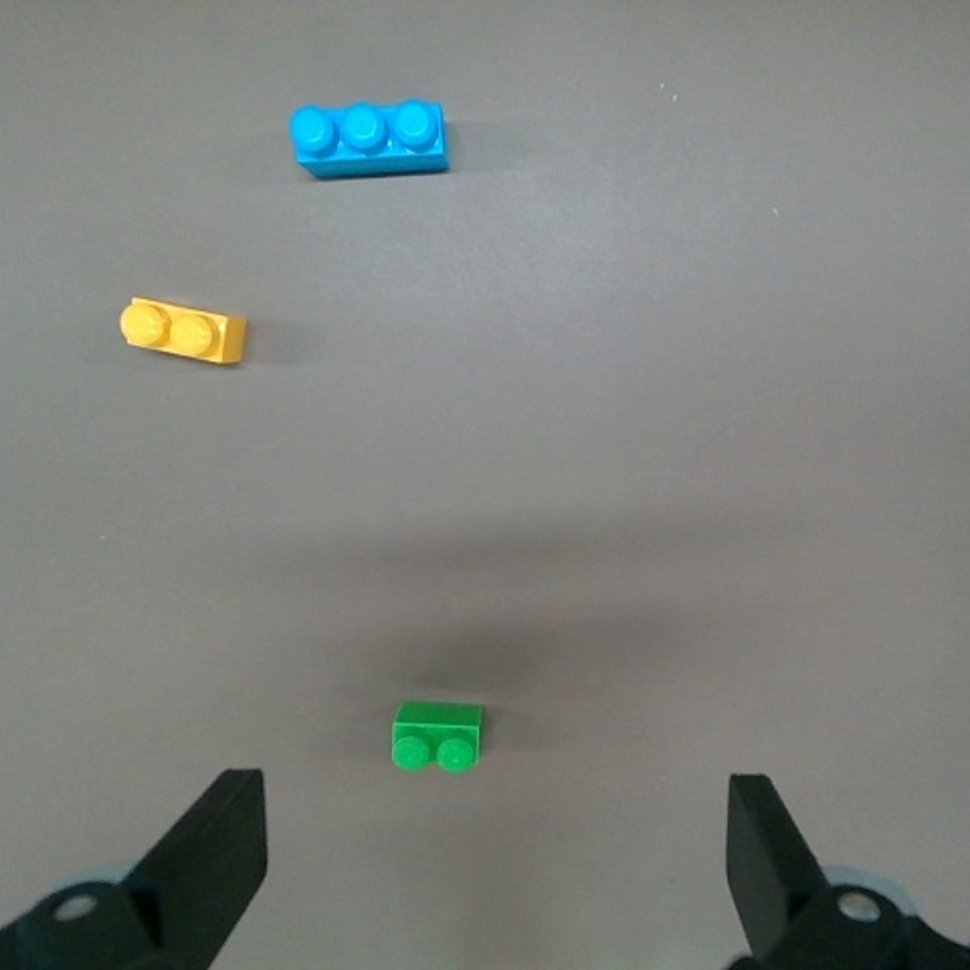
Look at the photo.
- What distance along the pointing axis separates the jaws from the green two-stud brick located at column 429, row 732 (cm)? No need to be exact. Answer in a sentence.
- Counting only the direction the gripper points, the green two-stud brick located at column 429, row 732 is ahead of the jaw tips by 39cm.
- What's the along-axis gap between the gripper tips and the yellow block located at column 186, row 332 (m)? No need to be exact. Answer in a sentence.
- Counting only the direction the gripper points, the yellow block located at column 186, row 332 is ahead of the jaw tips by 0.35m.
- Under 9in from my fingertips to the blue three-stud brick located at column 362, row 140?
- no
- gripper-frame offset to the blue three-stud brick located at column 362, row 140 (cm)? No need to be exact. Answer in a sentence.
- The gripper should go 11cm to the left, 25cm up and 34cm forward.
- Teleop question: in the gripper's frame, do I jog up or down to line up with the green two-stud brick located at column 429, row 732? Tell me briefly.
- It's down.
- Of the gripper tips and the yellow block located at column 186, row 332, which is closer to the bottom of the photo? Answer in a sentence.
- The gripper tips are nearer the bottom of the photo than the yellow block located at column 186, row 332.
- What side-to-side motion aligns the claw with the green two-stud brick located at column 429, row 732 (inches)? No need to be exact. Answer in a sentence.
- Laterally, the green two-stud brick located at column 429, row 732 lies away from the gripper tips by 3in to the left.
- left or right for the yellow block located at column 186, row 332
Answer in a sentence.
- Aligning the TCP with the yellow block located at column 186, row 332 requires a shift to the left.
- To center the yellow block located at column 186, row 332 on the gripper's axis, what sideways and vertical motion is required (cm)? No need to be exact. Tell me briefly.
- Go 23cm to the left and 14cm up.
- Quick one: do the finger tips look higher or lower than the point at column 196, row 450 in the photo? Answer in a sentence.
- In the photo, the finger tips appear lower than the point at column 196, row 450.
